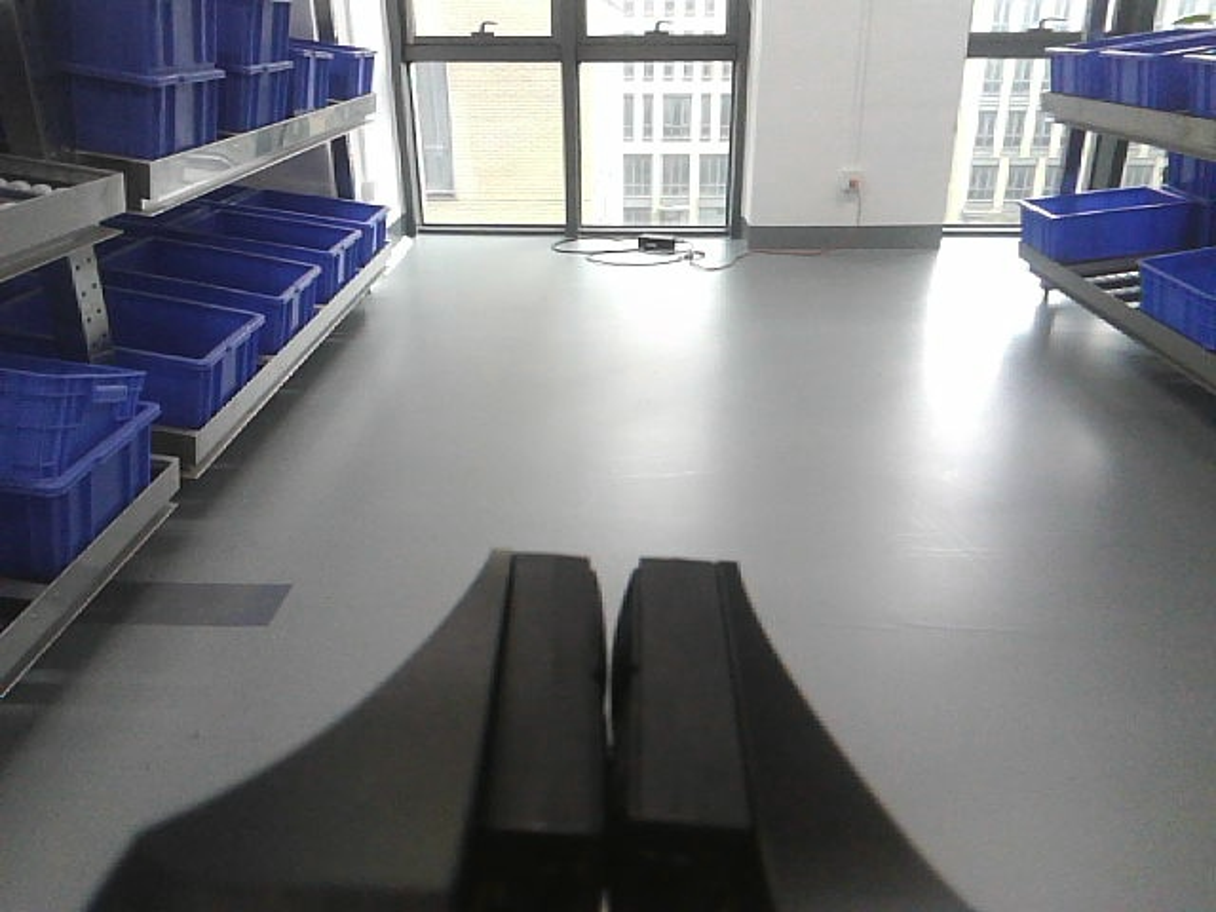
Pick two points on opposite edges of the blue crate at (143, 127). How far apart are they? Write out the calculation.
Actual size ~ 14.7 cm
Endpoints: (142, 158), (146, 77)
Apparent size = sqrt((146 - 142)**2 + (158 - 77)**2) = 81 px
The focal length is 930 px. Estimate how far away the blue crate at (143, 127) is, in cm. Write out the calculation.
Depth = focal length * actual size / apparent size = 930 * 14.7 / 81 = 168.8 cm
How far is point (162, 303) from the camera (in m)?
2.186
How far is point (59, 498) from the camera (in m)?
1.417
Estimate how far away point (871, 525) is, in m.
2.009
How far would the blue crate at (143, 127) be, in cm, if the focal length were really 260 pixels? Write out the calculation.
Depth = focal length * actual size / apparent size = 260 * 14.7 / 81 = 47.2 cm
